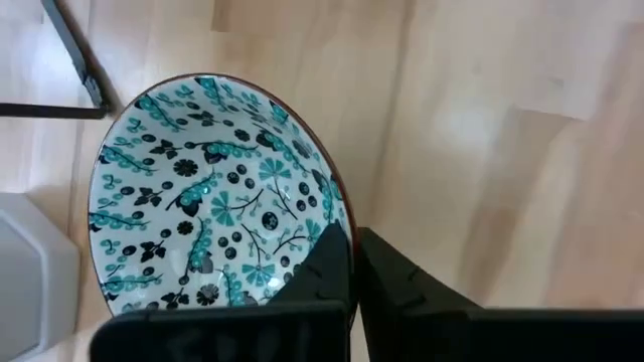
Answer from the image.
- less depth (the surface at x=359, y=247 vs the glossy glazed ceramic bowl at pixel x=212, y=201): The surface at x=359, y=247.
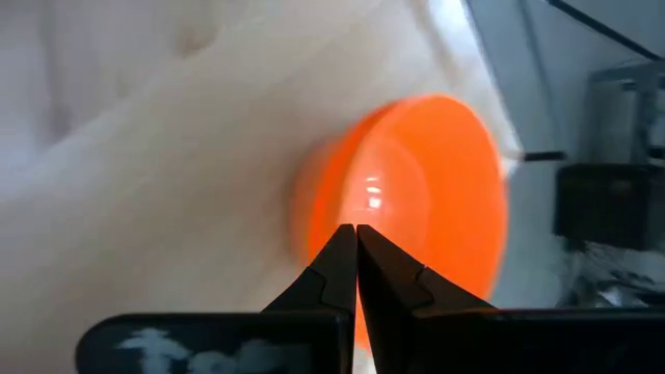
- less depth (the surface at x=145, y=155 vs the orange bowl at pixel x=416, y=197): The surface at x=145, y=155.
